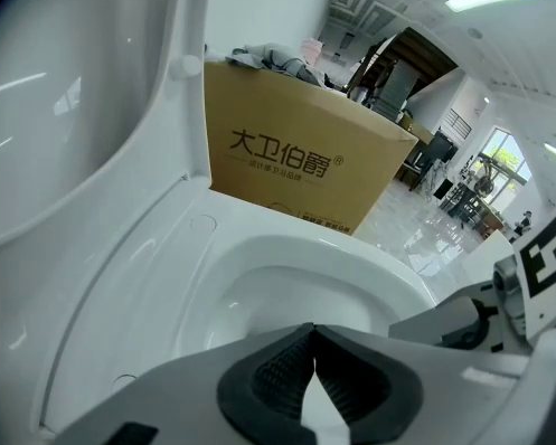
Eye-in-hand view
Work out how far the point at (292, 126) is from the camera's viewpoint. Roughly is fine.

50 centimetres

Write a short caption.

A robot gripper reaches over an open white toilet in a bright indoor space.

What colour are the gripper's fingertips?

Black

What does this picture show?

A gripper's dark fingertips are over a glossy white toilet with its lid raised, with a printed cardboard box behind it in a bright, white-walled room.

